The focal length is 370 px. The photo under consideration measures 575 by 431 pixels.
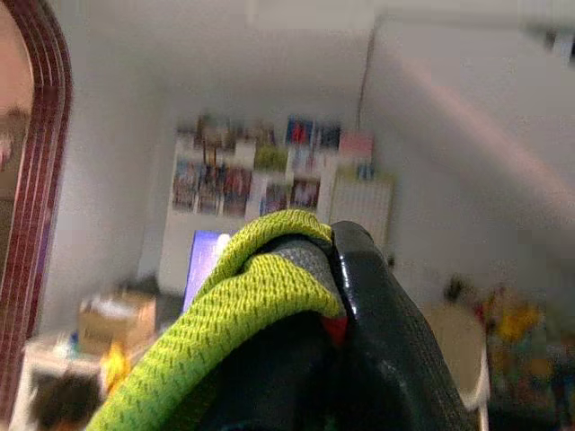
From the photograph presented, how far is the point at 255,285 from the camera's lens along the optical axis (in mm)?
57

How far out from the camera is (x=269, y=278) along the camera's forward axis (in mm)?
58

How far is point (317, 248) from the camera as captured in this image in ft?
0.228

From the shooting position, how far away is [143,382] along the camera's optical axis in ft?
0.197

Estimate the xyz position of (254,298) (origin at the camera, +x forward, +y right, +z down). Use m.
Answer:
(0.056, -0.005, 0.013)

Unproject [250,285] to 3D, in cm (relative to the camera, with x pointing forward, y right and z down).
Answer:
(5.8, -0.6, 1.2)

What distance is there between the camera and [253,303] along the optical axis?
0.056 metres

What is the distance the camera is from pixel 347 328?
5.9 cm

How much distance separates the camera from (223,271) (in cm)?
6.3

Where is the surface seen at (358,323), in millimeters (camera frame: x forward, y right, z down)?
(58, 11, 18)

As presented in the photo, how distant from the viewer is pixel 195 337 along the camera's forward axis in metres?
0.060

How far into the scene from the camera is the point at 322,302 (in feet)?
0.189
